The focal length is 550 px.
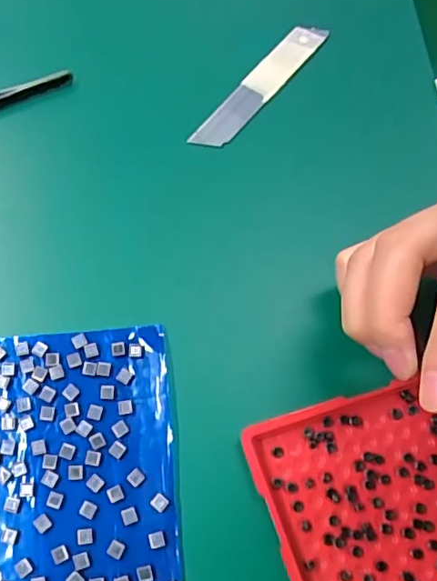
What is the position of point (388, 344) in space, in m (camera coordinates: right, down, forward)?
(0.059, 0.020, 0.197)

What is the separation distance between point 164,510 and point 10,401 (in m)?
0.086

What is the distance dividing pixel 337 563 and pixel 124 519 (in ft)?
0.298

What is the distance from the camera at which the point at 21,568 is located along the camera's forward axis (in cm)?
21.1

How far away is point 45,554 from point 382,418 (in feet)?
0.521

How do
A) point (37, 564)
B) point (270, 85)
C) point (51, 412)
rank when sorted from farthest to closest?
point (270, 85) → point (51, 412) → point (37, 564)

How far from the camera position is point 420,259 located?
0.641ft

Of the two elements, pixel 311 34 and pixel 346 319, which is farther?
pixel 311 34

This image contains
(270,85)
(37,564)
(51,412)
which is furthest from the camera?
(270,85)

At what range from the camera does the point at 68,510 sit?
22.3 cm

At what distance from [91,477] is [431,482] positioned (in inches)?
5.80

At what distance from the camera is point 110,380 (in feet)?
0.808

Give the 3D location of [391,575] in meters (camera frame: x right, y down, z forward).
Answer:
(0.071, 0.119, 0.222)

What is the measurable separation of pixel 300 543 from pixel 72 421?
112mm

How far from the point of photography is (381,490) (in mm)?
235

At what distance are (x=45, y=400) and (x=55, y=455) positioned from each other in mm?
26

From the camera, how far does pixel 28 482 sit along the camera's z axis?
228mm

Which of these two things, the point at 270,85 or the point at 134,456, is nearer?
the point at 134,456

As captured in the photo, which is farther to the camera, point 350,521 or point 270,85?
point 270,85

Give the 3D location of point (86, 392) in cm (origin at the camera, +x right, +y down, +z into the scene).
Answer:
(-6.1, 4.8, 24.4)

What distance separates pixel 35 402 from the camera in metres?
0.240

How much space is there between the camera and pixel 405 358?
196 millimetres

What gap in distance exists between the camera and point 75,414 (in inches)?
9.41
